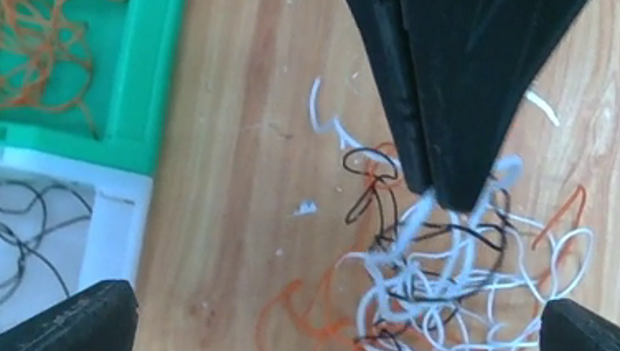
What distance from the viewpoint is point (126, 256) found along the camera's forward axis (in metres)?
0.374

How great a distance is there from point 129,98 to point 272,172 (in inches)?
3.40

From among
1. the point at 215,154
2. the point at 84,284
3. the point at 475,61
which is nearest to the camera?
the point at 475,61

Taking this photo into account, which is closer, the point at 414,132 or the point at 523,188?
the point at 414,132

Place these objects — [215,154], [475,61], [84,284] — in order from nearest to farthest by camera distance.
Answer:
1. [475,61]
2. [84,284]
3. [215,154]

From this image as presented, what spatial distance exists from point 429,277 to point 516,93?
245 mm

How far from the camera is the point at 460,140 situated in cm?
13.5

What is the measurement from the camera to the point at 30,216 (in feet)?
1.370

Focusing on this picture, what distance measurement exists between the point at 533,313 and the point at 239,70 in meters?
0.212

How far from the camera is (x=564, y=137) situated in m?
0.376

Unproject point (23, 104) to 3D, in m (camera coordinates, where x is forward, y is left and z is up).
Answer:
(0.422, 0.165, 0.040)

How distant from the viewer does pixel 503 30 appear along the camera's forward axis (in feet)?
0.433

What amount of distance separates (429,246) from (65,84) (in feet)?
0.762

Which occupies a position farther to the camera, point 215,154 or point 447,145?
point 215,154

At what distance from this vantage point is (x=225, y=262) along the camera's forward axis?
0.399m

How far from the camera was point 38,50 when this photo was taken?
16.97 inches

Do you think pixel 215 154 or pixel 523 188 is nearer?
pixel 523 188

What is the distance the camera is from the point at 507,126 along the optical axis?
0.469 feet

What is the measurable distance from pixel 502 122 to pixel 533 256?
9.71 inches

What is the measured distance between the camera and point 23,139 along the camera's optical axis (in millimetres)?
345

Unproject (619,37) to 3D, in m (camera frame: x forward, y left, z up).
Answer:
(0.380, -0.166, 0.074)

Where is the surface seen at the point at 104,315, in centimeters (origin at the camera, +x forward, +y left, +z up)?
(13.3, 3.8, -2.6)
